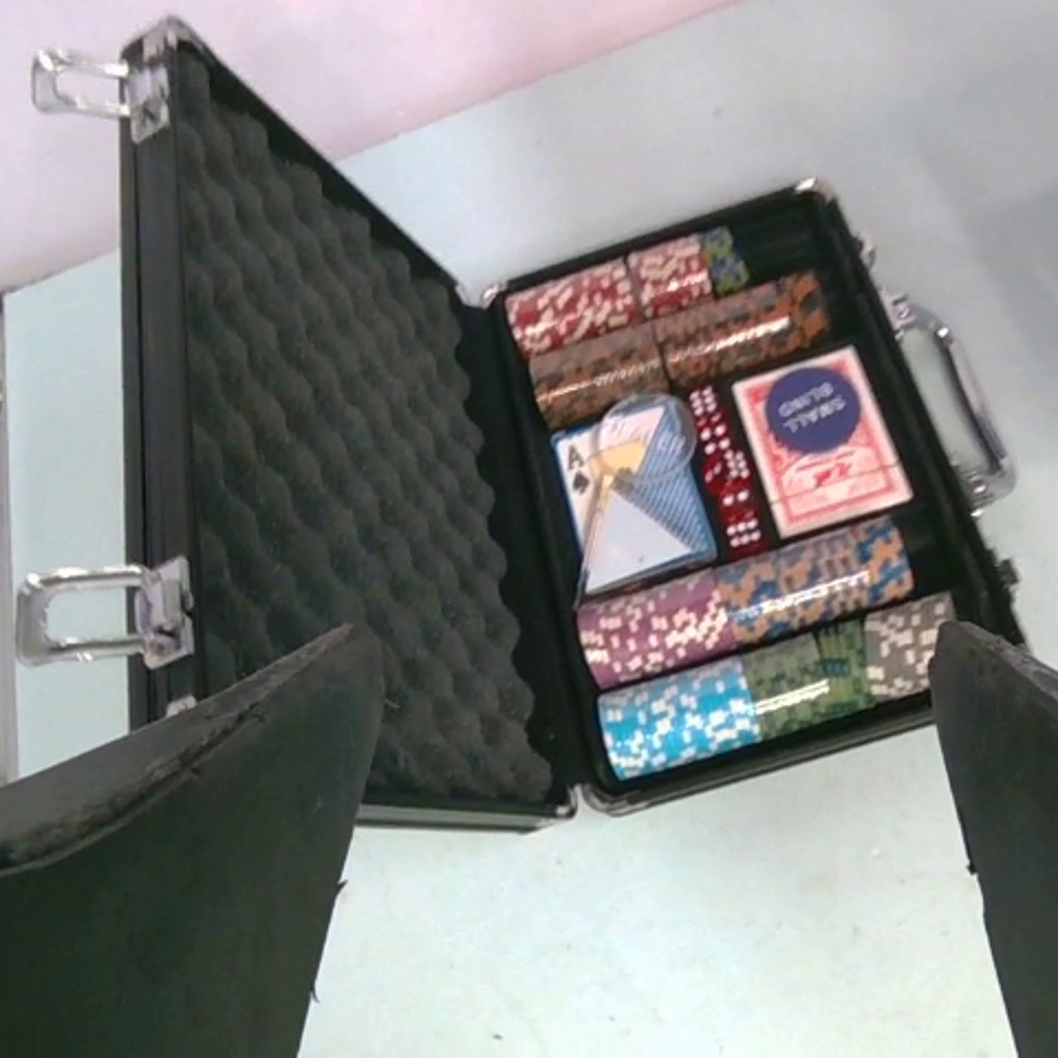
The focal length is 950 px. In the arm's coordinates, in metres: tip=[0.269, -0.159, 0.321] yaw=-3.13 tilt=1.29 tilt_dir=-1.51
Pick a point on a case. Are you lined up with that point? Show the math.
Case: pixel (344, 479)
Where the gripper would land if it went straight down: (779, 835)
Error right in the picture ≈ -0.151 m
Error up in the picture ≈ 0.122 m
Picture right, in the arm's axes = (cos(yaw), sin(yaw)) = (cos(-3.13), sin(-3.13)) = (-1.000, -0.012)
Picture up, in the arm's axes = (-sin(yaw), cos(yaw)) = (0.012, -1.000)
Move = error right × picture right + error up × picture up = -0.151 × (-1.000, -0.012) + 0.122 × (0.012, -1.000) = (0.152, -0.120) m
Goal = tip + move = (0.269, -0.159) + (0.152, -0.120) = (0.421, -0.279) m
Distance to move = √(0.152² + (-0.120)²) = 0.194 m
Lined up (within 0.02 m)? 0.194 ≥ 0.02, so no
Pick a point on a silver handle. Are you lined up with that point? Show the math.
Silver handle: pixel (155, 640)
Where the gripper would land if it went straight down: (779, 835)
Error right in the picture ≈ -0.148 m
Error up in the picture ≈ 0.031 m
Picture right, in the arm's axes = (cos(yaw), sin(yaw)) = (cos(-3.13), sin(-3.13)) = (-1.000, -0.012)
Picture up, in the arm's axes = (-sin(yaw), cos(yaw)) = (0.012, -1.000)
Move = error right × picture right + error up × picture up = -0.148 × (-1.000, -0.012) + 0.031 × (0.012, -1.000) = (0.148, -0.029) m
Goal = tip + move = (0.269, -0.159) + (0.148, -0.029) = (0.417, -0.188) m
Distance to move = √(0.148² + (-0.029)²) = 0.151 m
Lined up (within 0.02 m)? 0.151 ≥ 0.02, so no
